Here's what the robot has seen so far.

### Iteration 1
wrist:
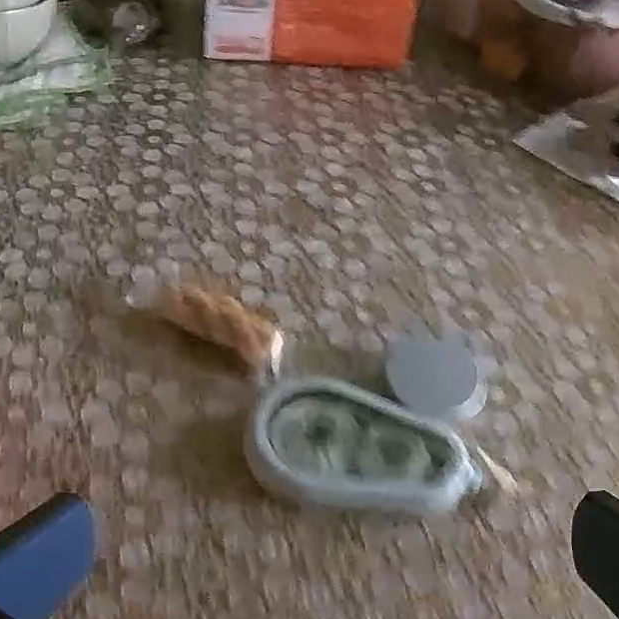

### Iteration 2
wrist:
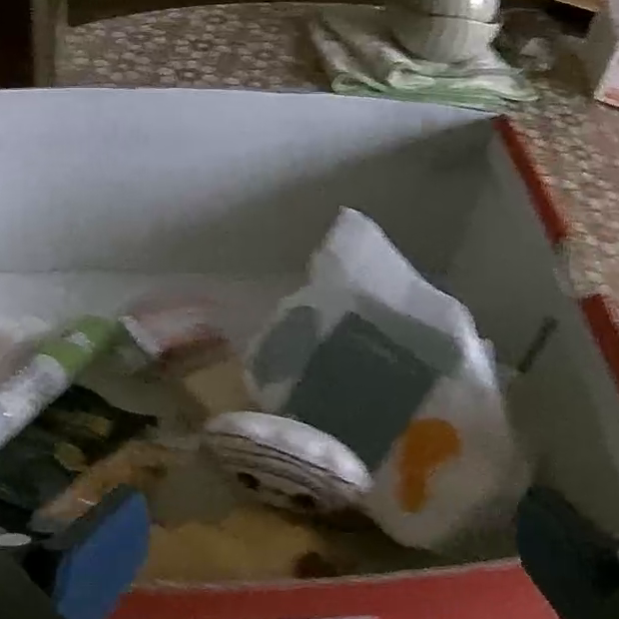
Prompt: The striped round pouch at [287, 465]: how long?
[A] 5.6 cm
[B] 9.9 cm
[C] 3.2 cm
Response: A

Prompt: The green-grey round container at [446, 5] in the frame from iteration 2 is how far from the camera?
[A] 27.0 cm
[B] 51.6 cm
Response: B

